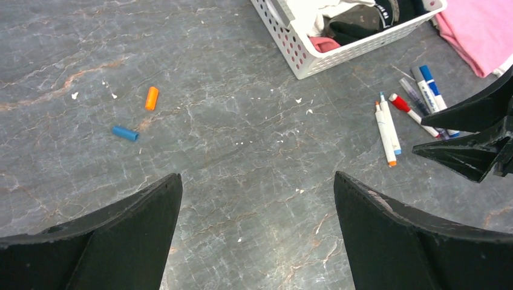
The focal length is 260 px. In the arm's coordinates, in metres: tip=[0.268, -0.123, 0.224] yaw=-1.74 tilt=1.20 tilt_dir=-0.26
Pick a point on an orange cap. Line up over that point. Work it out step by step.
Orange cap: pixel (153, 92)
Where the gripper would land: (223, 207)
Error right in the image ≈ -0.101 m
Error up in the image ≈ 0.152 m
Image right, in the arm's axes = (cos(yaw), sin(yaw)) = (cos(-1.74), sin(-1.74)) = (-0.168, -0.986)
Image up, in the arm's axes = (-sin(yaw), cos(yaw)) = (0.986, -0.168)
Move = error right × image right + error up × image up = -0.101 × (-0.168, -0.986) + 0.152 × (0.986, -0.168) = (0.167, 0.074) m
Goal = tip + move = (0.268, -0.123) + (0.167, 0.074) = (0.435, -0.049) m
Length of the move = √(0.167² + 0.074²) = 0.183 m
Lined up before the move (within 0.02 m)? 0.183 ≥ 0.02, so no
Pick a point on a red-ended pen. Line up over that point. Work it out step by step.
Red-ended pen: pixel (398, 102)
Where the gripper would land: (223, 207)
Error right in the image ≈ 0.293 m
Error up in the image ≈ 0.177 m
Image right, in the arm's axes = (cos(yaw), sin(yaw)) = (cos(-1.74), sin(-1.74)) = (-0.168, -0.986)
Image up, in the arm's axes = (-sin(yaw), cos(yaw)) = (0.986, -0.168)
Move = error right × image right + error up × image up = 0.293 × (-0.168, -0.986) + 0.177 × (0.986, -0.168) = (0.125, -0.319) m
Goal = tip + move = (0.268, -0.123) + (0.125, -0.319) = (0.393, -0.442) m
Length of the move = √(0.125² + (-0.319)²) = 0.343 m
Lined up before the move (within 0.02 m)? 0.343 ≥ 0.02, so no
